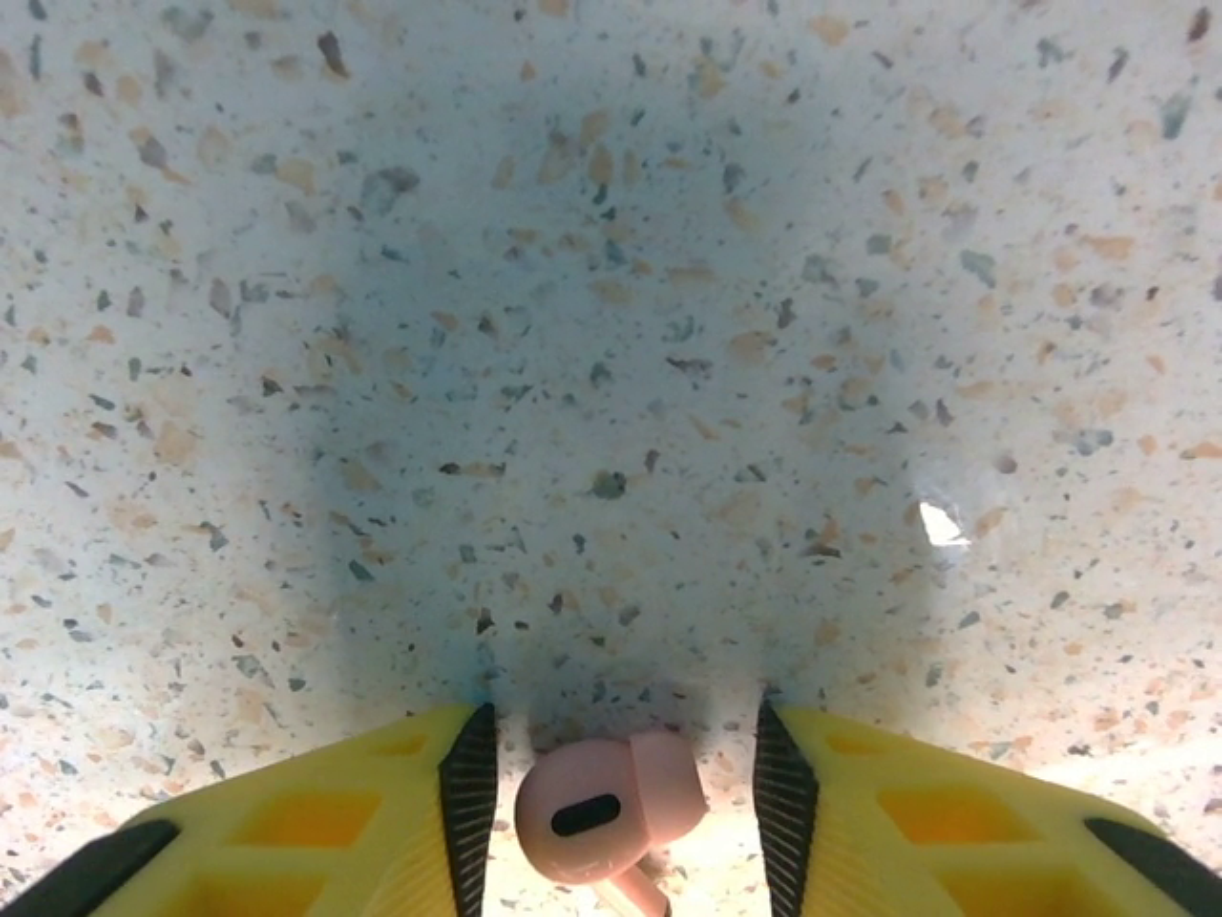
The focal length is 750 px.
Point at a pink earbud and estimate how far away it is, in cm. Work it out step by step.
Location: (594, 810)
Edges: (524, 780), (682, 836)
Size in pixels = √((682 − 524)² + (836 − 780)²) = 168 px
Physical size ≈ 2.0 cm
Depth = focal length × physical size / size in pixels = 750 × 2.0 / 168 = 8.9 cm
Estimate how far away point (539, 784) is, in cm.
8.5
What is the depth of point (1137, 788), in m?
0.092
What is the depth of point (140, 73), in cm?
6.8
